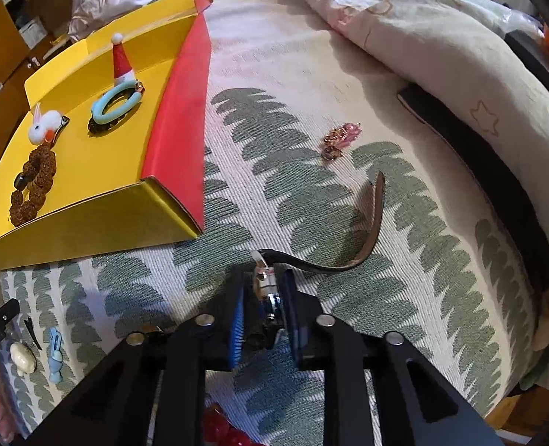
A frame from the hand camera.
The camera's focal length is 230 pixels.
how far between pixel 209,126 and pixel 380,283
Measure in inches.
6.0
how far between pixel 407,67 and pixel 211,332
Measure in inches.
10.0
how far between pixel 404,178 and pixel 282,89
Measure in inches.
4.7
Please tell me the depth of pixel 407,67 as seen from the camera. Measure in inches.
6.1
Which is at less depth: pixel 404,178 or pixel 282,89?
pixel 404,178
